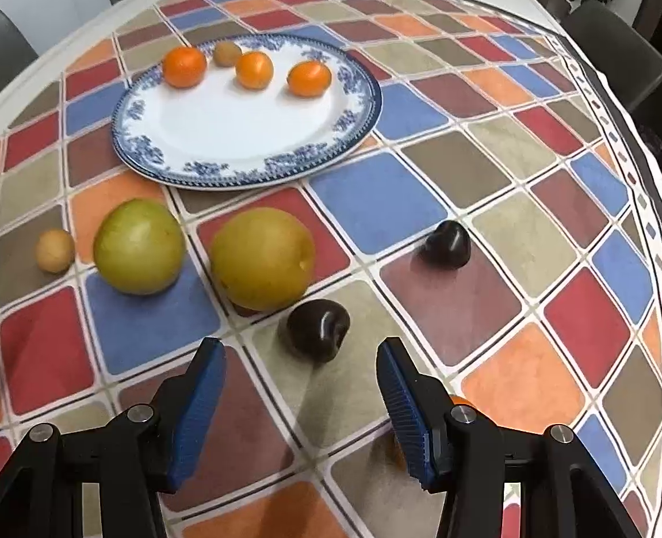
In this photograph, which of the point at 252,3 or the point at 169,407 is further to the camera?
the point at 252,3

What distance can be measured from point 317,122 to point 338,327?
0.16 meters

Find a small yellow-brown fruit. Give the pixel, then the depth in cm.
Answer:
(54, 250), 16.0 cm

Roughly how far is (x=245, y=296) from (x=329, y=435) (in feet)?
0.24

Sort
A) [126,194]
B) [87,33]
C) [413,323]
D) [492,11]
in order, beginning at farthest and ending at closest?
[492,11] > [87,33] > [126,194] > [413,323]

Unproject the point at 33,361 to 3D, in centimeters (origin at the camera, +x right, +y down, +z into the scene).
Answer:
(-16.9, 5.7, 14.5)

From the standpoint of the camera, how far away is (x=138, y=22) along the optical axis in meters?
0.36

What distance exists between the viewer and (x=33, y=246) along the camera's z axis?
0.589ft

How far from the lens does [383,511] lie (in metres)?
0.13

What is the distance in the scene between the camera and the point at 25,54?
46.7 cm

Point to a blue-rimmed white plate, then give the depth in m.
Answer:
[238, 136], 0.233 m

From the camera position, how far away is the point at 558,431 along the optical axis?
0.235 ft

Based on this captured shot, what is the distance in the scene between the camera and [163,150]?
215 mm

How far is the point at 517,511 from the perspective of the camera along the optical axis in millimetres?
133

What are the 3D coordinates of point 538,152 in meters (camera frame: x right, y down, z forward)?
(0.187, -0.100, 0.266)

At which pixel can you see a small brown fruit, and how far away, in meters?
(227,53), 0.269 meters

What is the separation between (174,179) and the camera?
197 mm

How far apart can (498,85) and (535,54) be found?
0.627 ft

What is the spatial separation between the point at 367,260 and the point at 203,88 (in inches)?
8.15

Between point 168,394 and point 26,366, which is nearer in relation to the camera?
point 168,394
